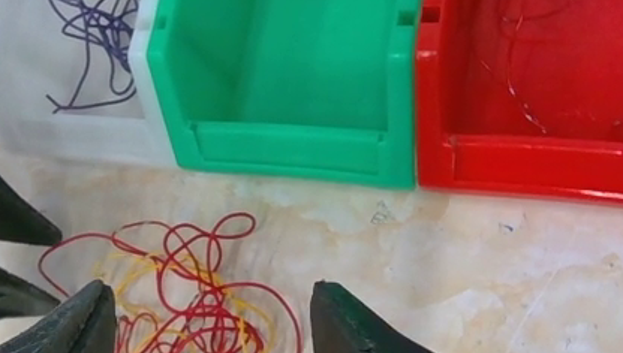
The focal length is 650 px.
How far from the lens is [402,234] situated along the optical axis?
320 millimetres

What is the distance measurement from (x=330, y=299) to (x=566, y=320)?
0.644 ft

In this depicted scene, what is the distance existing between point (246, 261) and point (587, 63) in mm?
188

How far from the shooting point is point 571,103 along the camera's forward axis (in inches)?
12.22

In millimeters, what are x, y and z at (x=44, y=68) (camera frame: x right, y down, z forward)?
(-162, -66, 378)

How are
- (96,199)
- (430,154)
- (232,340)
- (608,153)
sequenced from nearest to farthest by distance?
(608,153) < (430,154) < (232,340) < (96,199)

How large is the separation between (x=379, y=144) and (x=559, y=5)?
11.7 cm

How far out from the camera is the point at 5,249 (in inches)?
15.36

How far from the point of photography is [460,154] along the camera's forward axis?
0.275 meters

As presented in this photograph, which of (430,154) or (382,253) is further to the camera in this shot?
(382,253)

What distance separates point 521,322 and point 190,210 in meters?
0.177

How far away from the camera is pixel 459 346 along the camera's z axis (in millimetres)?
299

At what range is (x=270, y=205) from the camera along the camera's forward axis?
1.129 ft

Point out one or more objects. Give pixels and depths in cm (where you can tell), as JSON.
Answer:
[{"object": "green bin", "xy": [277, 148], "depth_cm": 30.7}, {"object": "white bin", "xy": [32, 65], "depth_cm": 37.0}, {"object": "purple cable", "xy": [110, 15]}, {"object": "red bin", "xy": [569, 163], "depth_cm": 26.6}, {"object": "bins", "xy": [286, 35], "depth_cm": 36.5}]

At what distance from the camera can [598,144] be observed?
0.261m

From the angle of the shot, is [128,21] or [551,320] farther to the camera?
[128,21]

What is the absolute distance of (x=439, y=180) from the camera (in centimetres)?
28.5

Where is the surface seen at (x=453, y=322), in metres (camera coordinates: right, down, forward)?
(0.064, 0.067, 0.302)
